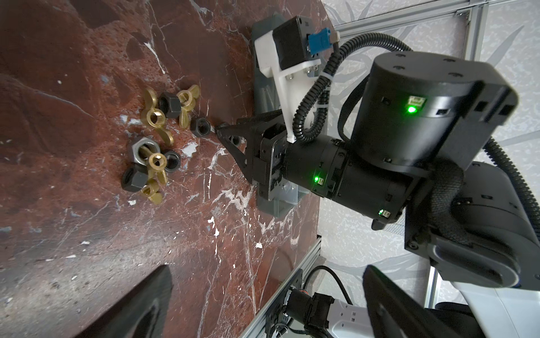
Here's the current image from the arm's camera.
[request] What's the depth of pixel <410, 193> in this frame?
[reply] Roughly 15.1 cm.
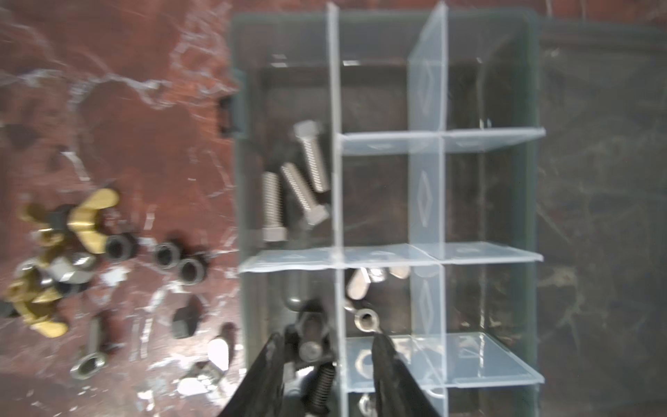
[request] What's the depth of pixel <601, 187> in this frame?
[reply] Roughly 20.2 cm.
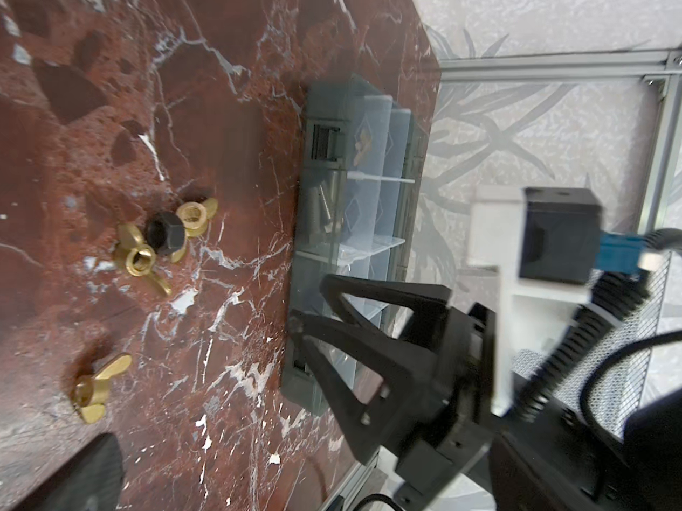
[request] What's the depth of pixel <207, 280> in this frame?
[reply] Roughly 25.1 cm.
